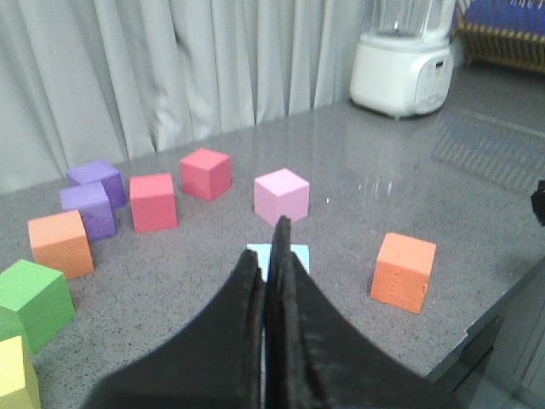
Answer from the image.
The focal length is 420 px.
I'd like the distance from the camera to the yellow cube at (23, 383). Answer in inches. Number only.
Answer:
13.2
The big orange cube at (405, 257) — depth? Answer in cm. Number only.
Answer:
48.6
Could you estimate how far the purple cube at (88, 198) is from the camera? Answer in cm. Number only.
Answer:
58.4
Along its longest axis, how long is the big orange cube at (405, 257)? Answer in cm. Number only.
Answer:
8.5
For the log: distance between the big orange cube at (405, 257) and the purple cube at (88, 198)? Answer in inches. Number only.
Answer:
16.8
